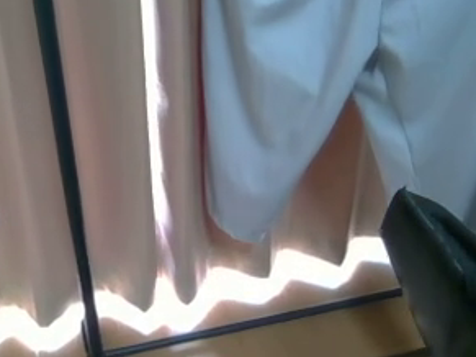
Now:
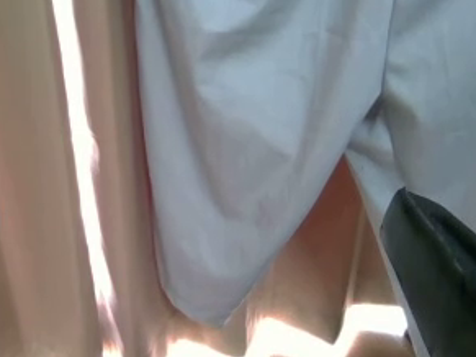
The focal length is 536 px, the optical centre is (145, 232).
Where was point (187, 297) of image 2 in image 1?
[230, 216]
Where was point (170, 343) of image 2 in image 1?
[209, 268]
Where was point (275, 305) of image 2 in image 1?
[292, 235]
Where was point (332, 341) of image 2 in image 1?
[338, 264]
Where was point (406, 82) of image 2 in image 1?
[394, 38]
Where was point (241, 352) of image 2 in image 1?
[266, 274]
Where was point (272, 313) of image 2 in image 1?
[289, 243]
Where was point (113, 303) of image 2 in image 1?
[169, 228]
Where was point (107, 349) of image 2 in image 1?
[160, 270]
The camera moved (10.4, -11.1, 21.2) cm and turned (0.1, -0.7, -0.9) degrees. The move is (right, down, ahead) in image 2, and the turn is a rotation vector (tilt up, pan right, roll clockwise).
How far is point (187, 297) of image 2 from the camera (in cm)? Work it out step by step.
Same point in image 1: (230, 216)
Lens distortion: small
With the camera's turn undone = (230, 216) rotated by (-0.1, 0.7, 0.9) degrees = (237, 218)
Parallax in y = 218 - 297 = -79 px
Pixels from centre = 218 - 232 = -14 px
Depth = (focal length × move down - pixels from centre × move ahead) / parallax = (536 × (-11.1) - (-14) × 21.2) / (-79) = (-5949.6 - (-296.8)) / (-79) = -5652.8 / (-79) = 71.6 cm
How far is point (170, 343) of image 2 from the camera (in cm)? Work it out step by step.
Same point in image 1: (209, 268)
Lens distortion: small
With the camera's turn undone = (209, 268) rotated by (-0.1, 0.7, 0.9) degrees = (215, 270)
Parallax in y = 270 - 343 = -73 px
Pixels from centre = 270 - 232 = 38 px
Depth = (focal length × move down - pixels from centre × move ahead) / parallax = (536 × (-11.1) - 38 × 21.2) / (-73) = (-5949.6 - 805.6) / (-73) = -6755.2 / (-73) = 92.5 cm
